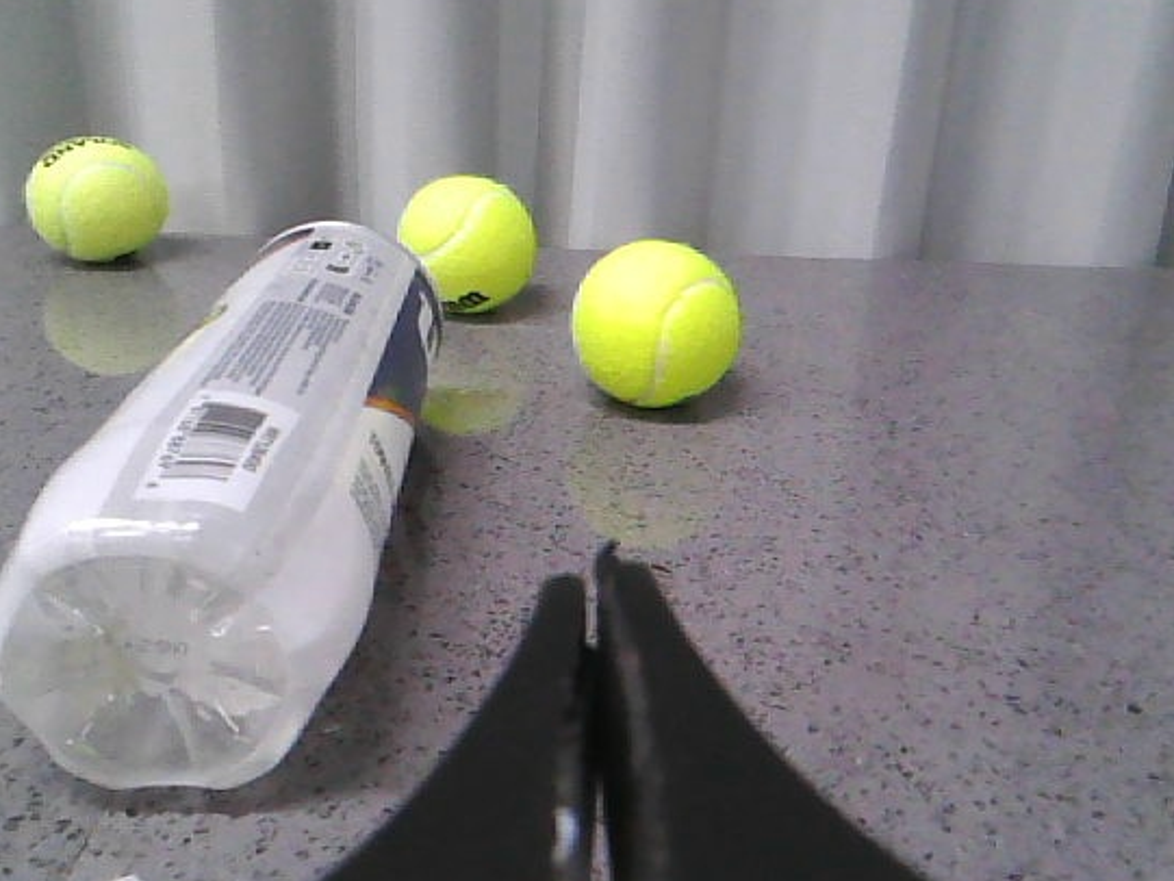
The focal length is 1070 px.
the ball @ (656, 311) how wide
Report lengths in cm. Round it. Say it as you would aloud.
Seven centimetres.
